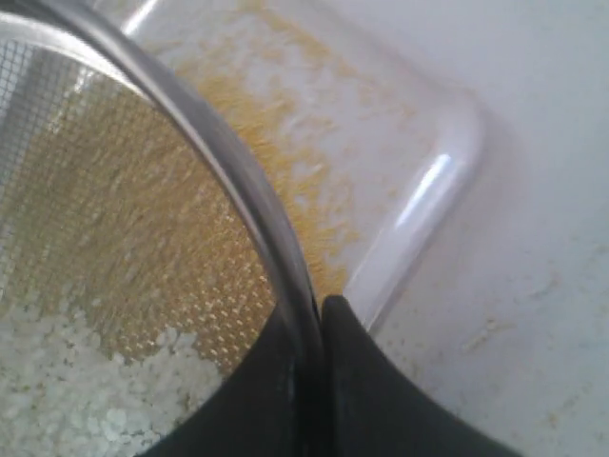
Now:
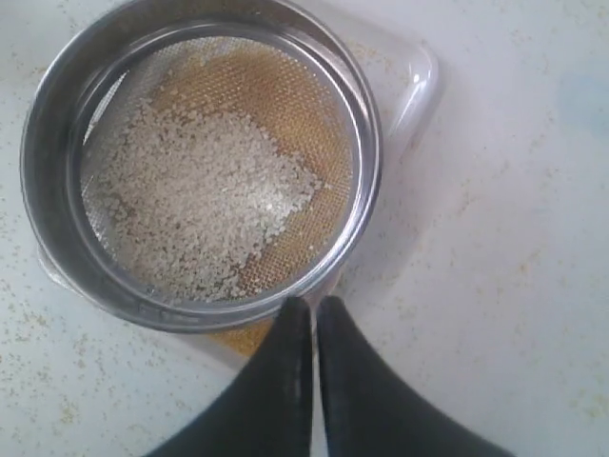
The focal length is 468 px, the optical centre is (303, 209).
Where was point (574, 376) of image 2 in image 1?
out of view
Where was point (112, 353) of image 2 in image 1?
out of view
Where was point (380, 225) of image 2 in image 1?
hidden
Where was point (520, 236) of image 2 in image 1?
[563, 391]
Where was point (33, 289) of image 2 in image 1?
out of view
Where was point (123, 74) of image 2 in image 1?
out of view
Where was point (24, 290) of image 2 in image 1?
out of view
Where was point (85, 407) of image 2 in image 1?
out of view
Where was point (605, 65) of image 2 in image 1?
out of view
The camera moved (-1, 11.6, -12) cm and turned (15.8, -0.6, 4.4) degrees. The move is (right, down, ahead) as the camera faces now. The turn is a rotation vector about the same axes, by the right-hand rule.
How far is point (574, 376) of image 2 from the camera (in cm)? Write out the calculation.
Same point in image 1: out of view, so can't triangulate
Depth ≈ 29.7 cm
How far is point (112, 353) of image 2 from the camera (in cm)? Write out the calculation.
Same point in image 1: out of view, so can't triangulate
Depth ≈ 30.7 cm
